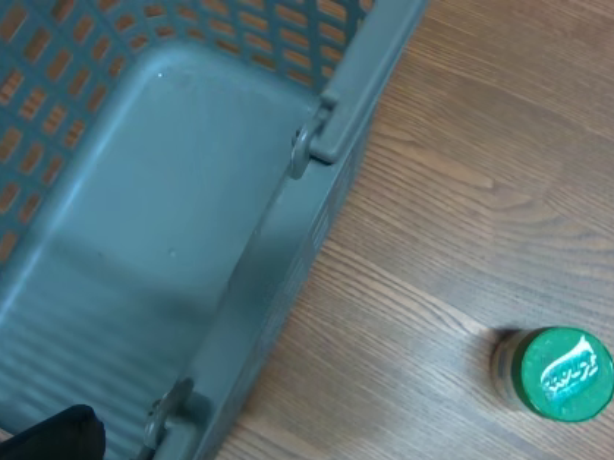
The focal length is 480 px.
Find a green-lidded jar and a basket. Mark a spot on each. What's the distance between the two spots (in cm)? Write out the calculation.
Green-lidded jar: at (551, 361), depth ≈ 32.6 cm
Basket: at (125, 136), depth ≈ 44.4 cm
Difference across the image ≈ 39.7 cm
Depth difference = 44.4 − 32.6 = 11.8 cm
Total distance = √(difference across the image² + depth difference²) = √(39.7² + 11.8²) = 41.4 cm
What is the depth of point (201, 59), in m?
0.453
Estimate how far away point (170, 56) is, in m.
0.453
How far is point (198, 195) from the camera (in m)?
0.432
